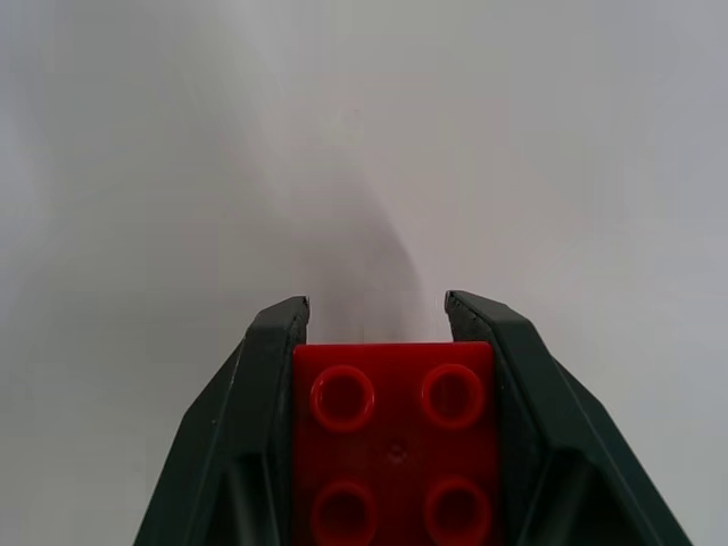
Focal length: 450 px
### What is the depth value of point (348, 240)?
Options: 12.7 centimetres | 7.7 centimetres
12.7 centimetres

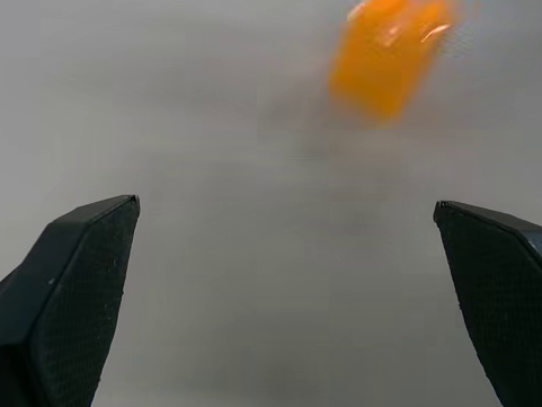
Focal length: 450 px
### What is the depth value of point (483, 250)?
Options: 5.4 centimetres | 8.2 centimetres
8.2 centimetres

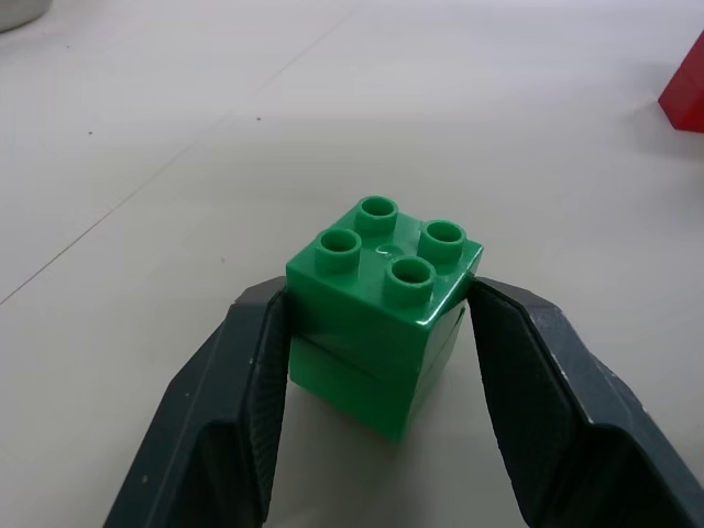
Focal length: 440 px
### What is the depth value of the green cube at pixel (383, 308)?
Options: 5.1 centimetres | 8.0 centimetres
8.0 centimetres

